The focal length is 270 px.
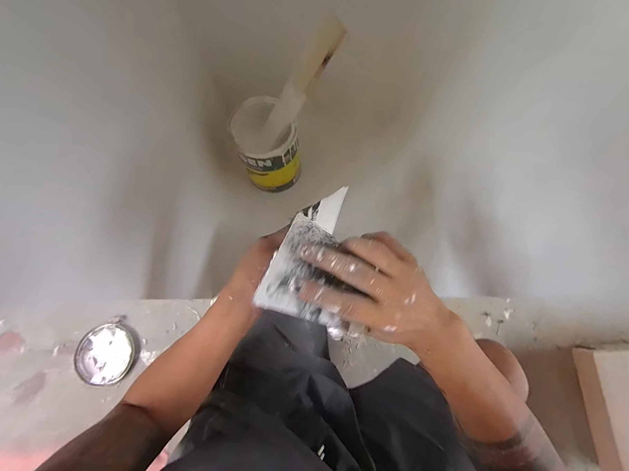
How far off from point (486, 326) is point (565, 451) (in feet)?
1.178

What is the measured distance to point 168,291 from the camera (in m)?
0.504

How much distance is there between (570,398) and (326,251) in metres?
0.889

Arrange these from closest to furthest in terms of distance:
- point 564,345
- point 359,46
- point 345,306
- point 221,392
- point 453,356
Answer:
point 345,306 < point 453,356 < point 221,392 < point 359,46 < point 564,345

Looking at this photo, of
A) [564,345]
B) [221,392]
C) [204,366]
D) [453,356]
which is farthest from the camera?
[564,345]

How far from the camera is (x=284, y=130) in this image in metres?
0.636

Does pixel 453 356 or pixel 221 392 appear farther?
pixel 221 392

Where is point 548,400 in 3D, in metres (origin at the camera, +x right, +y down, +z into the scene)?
(0.644, 0.452, 0.728)

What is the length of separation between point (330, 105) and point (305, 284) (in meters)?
0.657

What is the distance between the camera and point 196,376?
1.193 ft

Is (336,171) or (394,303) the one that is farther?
(336,171)

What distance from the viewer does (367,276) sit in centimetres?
22.6

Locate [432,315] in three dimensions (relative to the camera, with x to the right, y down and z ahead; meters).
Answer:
(0.119, 0.082, 0.269)

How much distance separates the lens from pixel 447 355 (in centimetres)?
27.6

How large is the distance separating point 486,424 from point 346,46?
2.468 ft

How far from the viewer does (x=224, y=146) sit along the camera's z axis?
660mm

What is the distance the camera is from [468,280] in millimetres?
471

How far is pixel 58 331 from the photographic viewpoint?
720 millimetres

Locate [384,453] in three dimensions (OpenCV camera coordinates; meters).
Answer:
(0.108, 0.338, 0.410)

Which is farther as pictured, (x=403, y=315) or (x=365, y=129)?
(x=365, y=129)

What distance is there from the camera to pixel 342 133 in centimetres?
76.7

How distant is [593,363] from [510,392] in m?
0.599

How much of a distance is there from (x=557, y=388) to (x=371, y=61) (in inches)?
38.66
